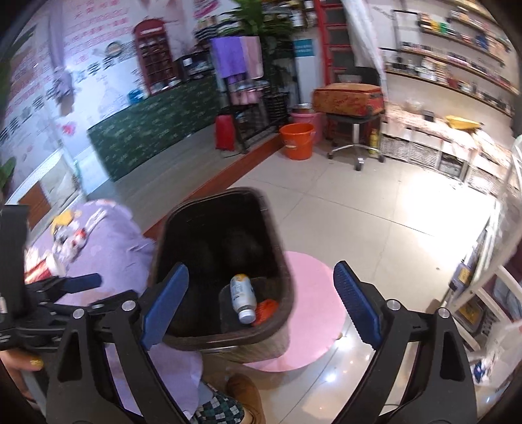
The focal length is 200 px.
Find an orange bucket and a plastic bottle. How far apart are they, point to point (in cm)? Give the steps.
Orange bucket: pixel (297, 140), depth: about 152.9 cm
Plastic bottle: pixel (241, 298), depth: about 45.1 cm
Offset across the image: about 85.0 cm
Depth offset = 152.9 - 45.1 = 107.8 cm
Total distance = sqrt(offset across the image^2 + depth offset^2) = sqrt(85.0^2 + 107.8^2) = 137.3 cm
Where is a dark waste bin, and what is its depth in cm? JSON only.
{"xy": [287, 293], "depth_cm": 22.1}
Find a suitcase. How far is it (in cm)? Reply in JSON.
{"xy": [348, 98], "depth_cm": 111.3}
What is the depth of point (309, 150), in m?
1.63
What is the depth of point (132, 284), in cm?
24.2
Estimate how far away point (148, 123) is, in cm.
196.8
